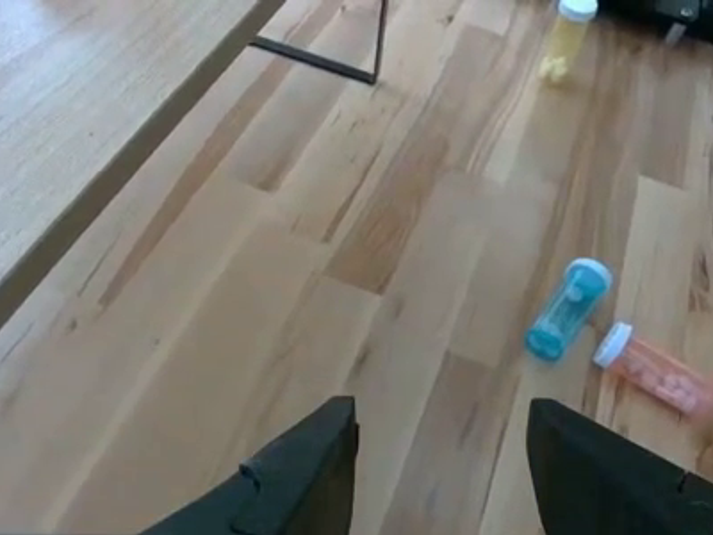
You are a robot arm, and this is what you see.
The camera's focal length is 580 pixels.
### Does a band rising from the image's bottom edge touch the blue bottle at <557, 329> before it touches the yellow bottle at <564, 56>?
yes

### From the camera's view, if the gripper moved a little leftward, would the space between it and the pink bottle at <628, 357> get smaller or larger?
larger

